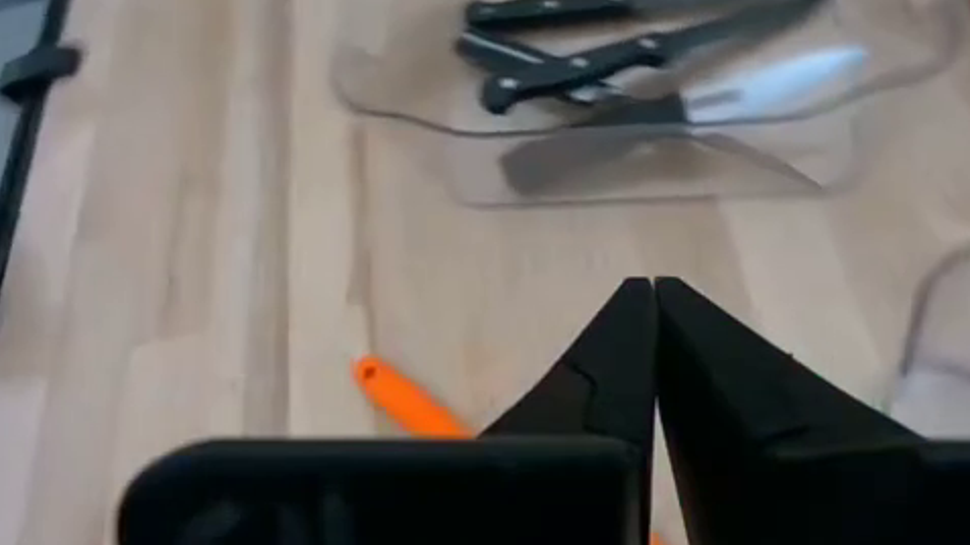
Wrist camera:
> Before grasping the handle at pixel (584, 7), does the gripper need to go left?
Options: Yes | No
Yes
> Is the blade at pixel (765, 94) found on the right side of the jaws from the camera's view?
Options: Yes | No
Yes
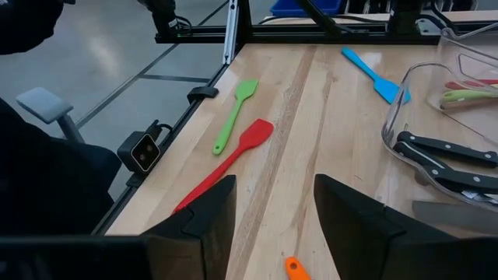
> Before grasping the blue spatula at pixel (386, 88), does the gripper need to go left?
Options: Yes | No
No
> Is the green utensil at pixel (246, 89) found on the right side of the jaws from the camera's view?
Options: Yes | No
No
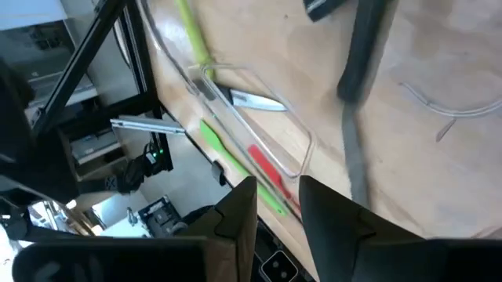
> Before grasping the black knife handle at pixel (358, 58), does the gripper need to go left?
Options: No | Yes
No
